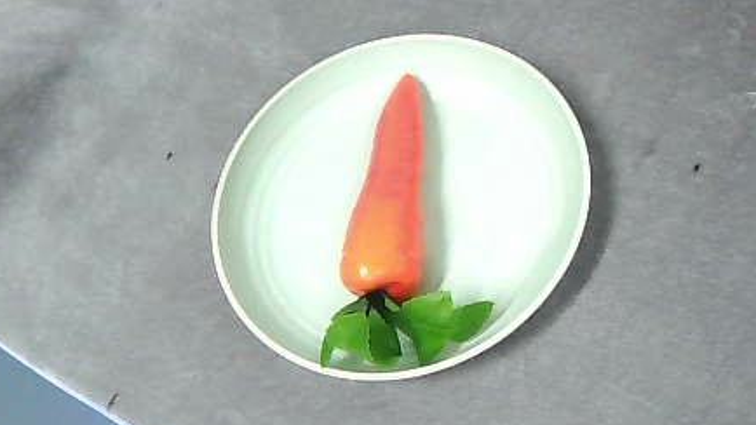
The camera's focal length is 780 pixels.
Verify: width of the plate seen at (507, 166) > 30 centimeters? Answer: No.
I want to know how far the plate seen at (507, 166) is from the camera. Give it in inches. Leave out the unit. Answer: 16.5
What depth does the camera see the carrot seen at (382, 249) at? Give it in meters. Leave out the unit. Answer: 0.383
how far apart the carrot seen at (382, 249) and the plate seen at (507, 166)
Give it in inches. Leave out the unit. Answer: 3.6
